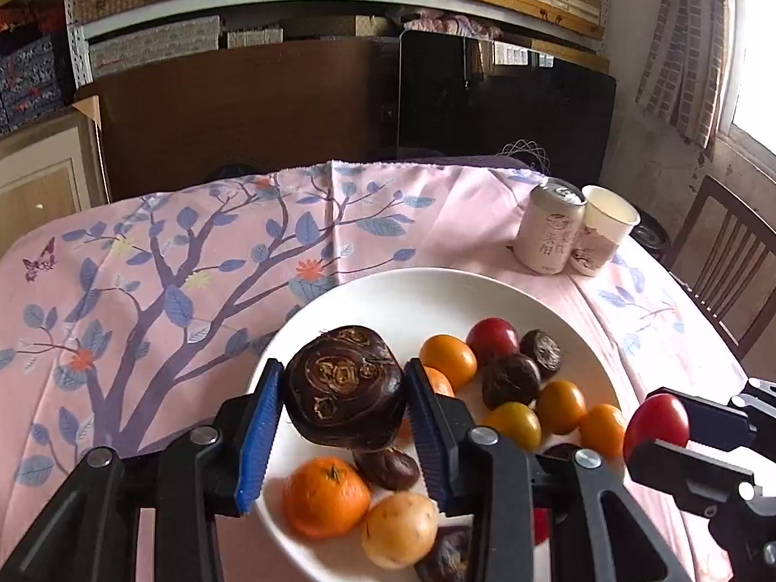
Using screen coordinates where y increases downward, is the dy needed to move a cursor from the paper cup to the small orange fruit at (x=325, y=497) positive or negative?
[A] positive [B] negative
-> A
Sliding the dark chestnut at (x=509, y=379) straight sideways in the image until it meets the small orange fruit at (x=325, y=497), which direction would it travel: left or right?
[A] right [B] left
-> B
To push the small orange fruit at (x=325, y=497) toward the dark chestnut, should I put my hand on the left or right side of the small orange fruit at (x=325, y=497), as seen from the camera?
[A] right [B] left
-> B
Hauling the dark wrinkled fruit at (x=342, y=385) over to the paper cup, which side of the dark wrinkled fruit at (x=342, y=385) is the trailing side, left or right?
[A] right [B] left
-> B
For a person standing opposite the camera and facing it, which side of the dark wrinkled fruit at (x=342, y=385) is the paper cup on from their point of view, right or left?
[A] right [B] left
-> B
If a point cloud filter discards everything beyond a cutoff distance, which of the paper cup or the dark wrinkled fruit at (x=342, y=385) could survive while the other is cut?
[A] the dark wrinkled fruit [B] the paper cup
-> A
